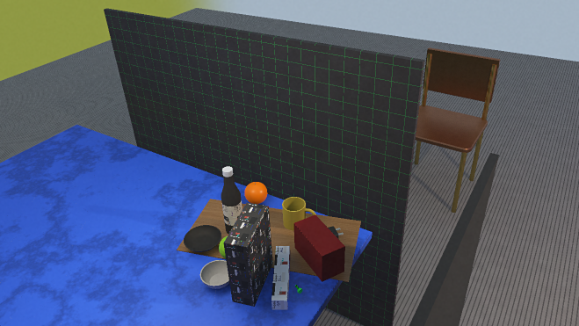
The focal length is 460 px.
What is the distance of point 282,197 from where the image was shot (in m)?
2.059

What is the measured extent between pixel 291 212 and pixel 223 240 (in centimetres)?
22.4

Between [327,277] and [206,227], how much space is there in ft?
1.379

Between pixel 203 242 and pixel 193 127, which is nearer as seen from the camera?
pixel 203 242

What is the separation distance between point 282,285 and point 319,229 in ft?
0.618

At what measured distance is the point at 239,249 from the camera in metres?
1.123

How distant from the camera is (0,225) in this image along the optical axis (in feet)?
5.058

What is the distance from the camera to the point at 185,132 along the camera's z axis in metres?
2.204

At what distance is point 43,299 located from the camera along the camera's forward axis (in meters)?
1.275

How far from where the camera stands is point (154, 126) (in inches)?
91.46

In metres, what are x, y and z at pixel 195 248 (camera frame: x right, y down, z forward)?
(-0.287, 0.259, 1.410)

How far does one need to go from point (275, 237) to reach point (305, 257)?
13.7 centimetres

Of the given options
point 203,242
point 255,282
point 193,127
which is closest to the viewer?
point 255,282

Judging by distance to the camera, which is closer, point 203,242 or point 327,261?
point 327,261

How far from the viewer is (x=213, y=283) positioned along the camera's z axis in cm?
129.6

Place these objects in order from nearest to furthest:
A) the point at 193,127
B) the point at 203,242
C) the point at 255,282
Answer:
the point at 255,282
the point at 203,242
the point at 193,127

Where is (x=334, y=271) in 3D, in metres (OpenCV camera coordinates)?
(0.123, 0.301, 1.294)

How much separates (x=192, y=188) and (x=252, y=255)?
0.598 m

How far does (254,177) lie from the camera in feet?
6.872

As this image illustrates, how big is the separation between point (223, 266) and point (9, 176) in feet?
3.427

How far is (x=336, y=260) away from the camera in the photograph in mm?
1273

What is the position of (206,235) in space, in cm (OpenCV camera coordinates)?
(-26.0, 22.9, 145.4)

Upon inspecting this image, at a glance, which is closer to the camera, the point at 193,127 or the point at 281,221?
the point at 281,221
